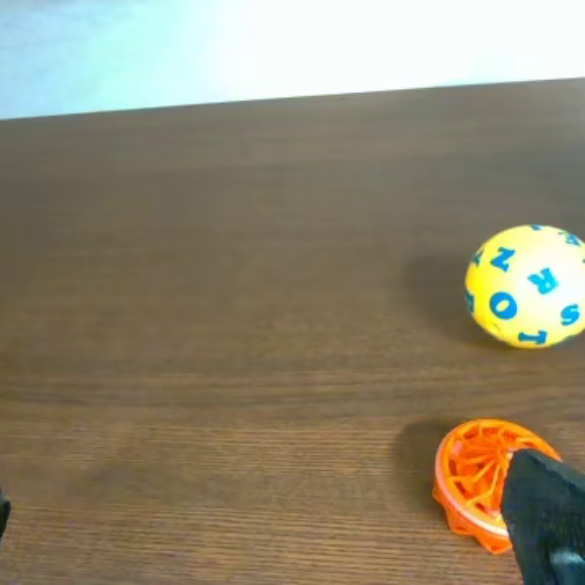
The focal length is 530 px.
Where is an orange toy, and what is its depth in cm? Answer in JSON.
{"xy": [481, 441], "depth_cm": 22.7}
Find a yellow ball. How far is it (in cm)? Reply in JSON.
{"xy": [533, 273], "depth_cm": 25.3}
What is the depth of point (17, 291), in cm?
38.0
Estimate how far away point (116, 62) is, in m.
0.58
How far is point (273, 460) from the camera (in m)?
0.26
